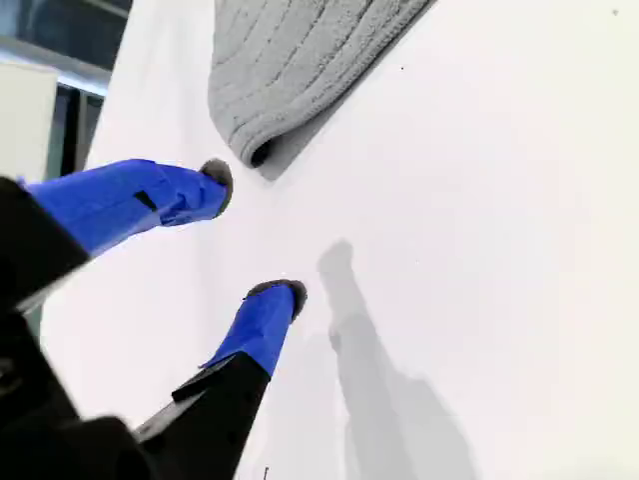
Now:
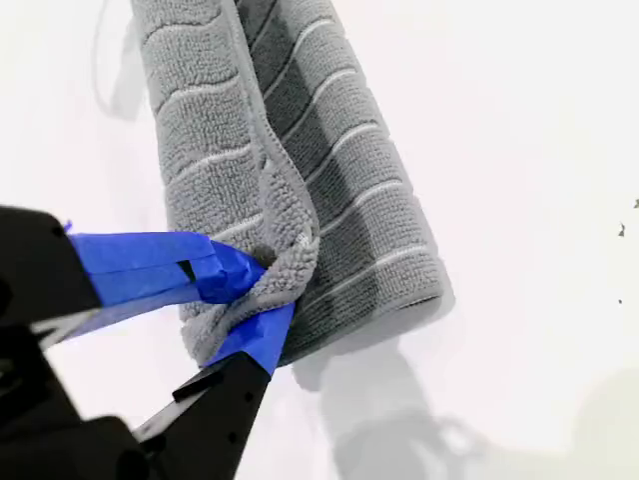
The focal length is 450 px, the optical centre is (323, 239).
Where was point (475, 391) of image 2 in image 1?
[444, 197]
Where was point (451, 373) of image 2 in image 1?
[417, 185]
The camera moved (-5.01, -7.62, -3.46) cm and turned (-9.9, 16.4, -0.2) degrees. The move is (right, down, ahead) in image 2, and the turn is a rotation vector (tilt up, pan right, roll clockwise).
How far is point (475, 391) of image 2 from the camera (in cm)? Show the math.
In image 1: (444, 197)
Lens distortion: small
Without the rotation = (444, 197) rotated by (9.9, -16.4, 0.2) degrees = (314, 119)
Disparity in y = 119 - 391 = -272 px
Pixels from centre = 119 - 239 = -120 px
Depth = (focal length · move down - pixels from centre · move ahead) / disparity = (450 · (-7.62) - (-120) · (-3.46)) / (-272) = (-3429 - 415.2) / (-272) = -3844.2 / (-272) = 14.1 cm
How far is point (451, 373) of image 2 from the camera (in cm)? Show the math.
In image 1: (417, 185)
Lens distortion: small
Without the rotation = (417, 185) rotated by (9.9, -16.4, 0.2) degrees = (288, 105)
Disparity in y = 105 - 373 = -268 px
Pixels from centre = 105 - 239 = -134 px
Depth = (focal length · move down - pixels from centre · move ahead) / disparity = (450 · (-7.62) - (-134) · (-3.46)) / (-268) = (-3429 - 463.64) / (-268) = -3892.64 / (-268) = 14.5 cm
